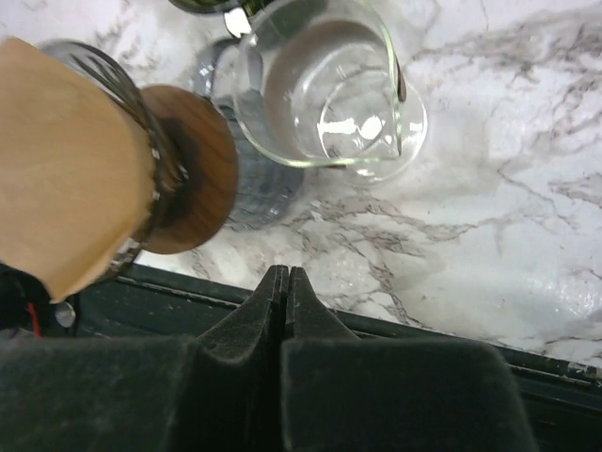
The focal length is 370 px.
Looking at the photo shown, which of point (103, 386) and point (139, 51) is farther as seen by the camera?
point (139, 51)

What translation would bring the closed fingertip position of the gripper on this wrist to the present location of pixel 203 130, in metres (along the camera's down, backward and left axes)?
(-0.074, -0.054, 0.050)

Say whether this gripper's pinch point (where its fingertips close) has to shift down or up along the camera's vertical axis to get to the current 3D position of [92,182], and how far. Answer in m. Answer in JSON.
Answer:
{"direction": "up", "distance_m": 0.037}

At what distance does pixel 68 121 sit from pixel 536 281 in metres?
0.279

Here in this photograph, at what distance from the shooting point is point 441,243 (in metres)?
0.266

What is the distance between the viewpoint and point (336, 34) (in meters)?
0.176

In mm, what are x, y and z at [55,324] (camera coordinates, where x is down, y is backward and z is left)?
(110, -420, 286)

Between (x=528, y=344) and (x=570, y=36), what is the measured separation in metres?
0.201

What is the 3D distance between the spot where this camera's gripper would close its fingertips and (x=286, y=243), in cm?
16.2

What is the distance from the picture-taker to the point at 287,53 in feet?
0.595

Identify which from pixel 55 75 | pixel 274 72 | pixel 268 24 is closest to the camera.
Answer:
pixel 55 75

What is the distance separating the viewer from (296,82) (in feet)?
0.671

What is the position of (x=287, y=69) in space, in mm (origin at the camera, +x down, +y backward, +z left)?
(-83, -191, 9)

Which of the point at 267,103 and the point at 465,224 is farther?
the point at 465,224

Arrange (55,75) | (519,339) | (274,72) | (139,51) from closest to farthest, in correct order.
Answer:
(55,75) → (274,72) → (519,339) → (139,51)

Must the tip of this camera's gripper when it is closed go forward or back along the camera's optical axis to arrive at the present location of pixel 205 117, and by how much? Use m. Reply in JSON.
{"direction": "forward", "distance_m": 0.053}

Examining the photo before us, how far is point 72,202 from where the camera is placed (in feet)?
0.454

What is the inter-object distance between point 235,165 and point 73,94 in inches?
3.40

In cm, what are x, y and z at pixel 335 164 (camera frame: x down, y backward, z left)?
(-2.8, -16.1, -1.4)

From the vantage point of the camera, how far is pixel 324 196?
0.967 ft

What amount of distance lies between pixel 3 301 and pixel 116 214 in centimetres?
38.9

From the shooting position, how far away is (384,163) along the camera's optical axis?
0.902ft

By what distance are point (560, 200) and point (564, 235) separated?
0.024 m

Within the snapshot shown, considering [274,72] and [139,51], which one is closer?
[274,72]

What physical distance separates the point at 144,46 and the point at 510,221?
34.7 cm

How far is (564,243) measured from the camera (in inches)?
9.38

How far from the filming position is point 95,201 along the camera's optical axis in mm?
138
